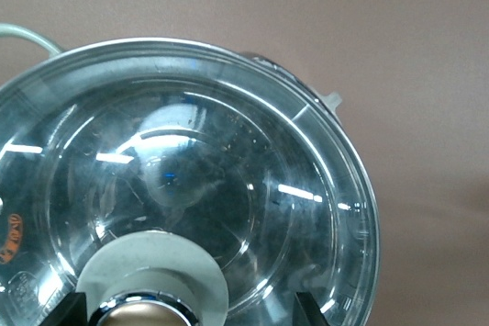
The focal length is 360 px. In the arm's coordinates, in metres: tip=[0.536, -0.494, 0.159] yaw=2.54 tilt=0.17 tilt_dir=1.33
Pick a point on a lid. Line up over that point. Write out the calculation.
Lid: pixel (184, 139)
Where the gripper would land: (190, 300)
Gap right in the picture ≈ 0.000 m
Gap up in the picture ≈ 0.069 m
Picture right, in the arm's axes = (cos(yaw), sin(yaw)) = (cos(2.54), sin(2.54)) = (-0.824, 0.566)
Picture up, in the arm's axes = (-sin(yaw), cos(yaw)) = (-0.566, -0.824)
Move = gap right × picture right + gap up × picture up = 0.000 × (-0.824, 0.566) + 0.069 × (-0.566, -0.824) = (-0.039, -0.057) m
New position = tip + move = (0.536, -0.494) + (-0.039, -0.057) = (0.497, -0.551) m
Length of the move = √((-0.039)² + (-0.057)²) = 0.069 m
Lined up before moving (within 0.02 m)? 0.069 ≥ 0.02, so no
